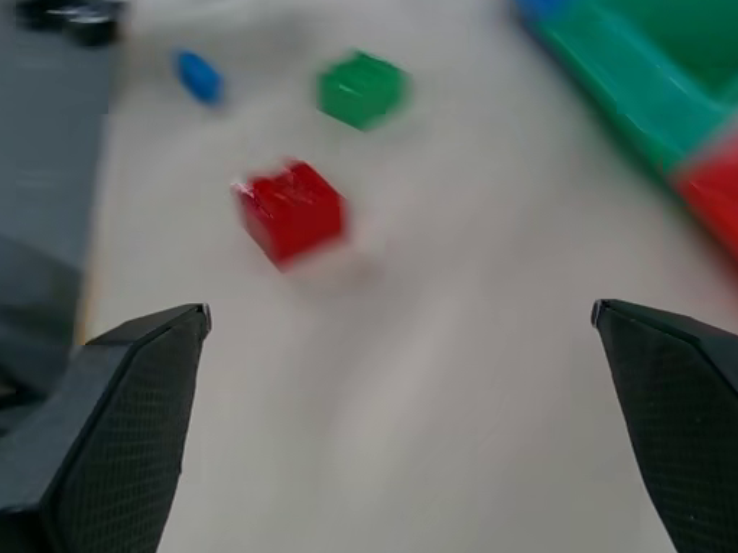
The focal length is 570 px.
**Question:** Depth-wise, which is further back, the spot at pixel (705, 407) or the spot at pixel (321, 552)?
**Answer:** the spot at pixel (321, 552)

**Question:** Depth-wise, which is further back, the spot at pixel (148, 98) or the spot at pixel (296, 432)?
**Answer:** the spot at pixel (148, 98)

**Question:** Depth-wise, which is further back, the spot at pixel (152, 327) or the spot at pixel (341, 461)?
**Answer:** the spot at pixel (341, 461)

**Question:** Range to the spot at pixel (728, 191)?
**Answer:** 18.9 centimetres

